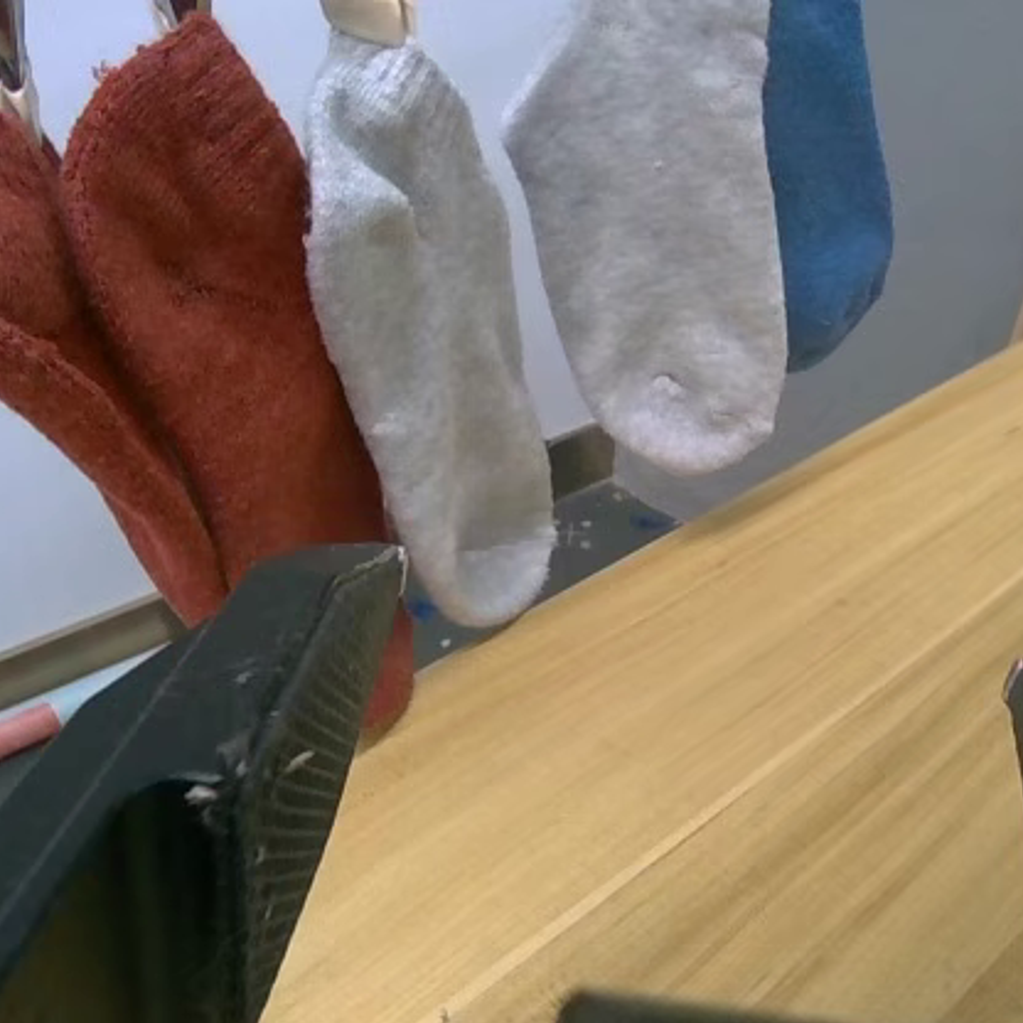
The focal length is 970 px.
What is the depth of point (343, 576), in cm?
8.4
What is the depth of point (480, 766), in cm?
31.4
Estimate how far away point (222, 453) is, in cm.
21.8
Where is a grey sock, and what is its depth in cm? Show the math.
Position in the image: (635, 129)
Endpoints: (537, 242), (775, 229)
Span in the image = √((775 - 537)² + (242 - 229)²) = 238 px
Physical span ≈ 7.4 cm
Distance from the camera = focal length · physical span / span in the image = 970 · 7.4 / 238 = 30.2 cm
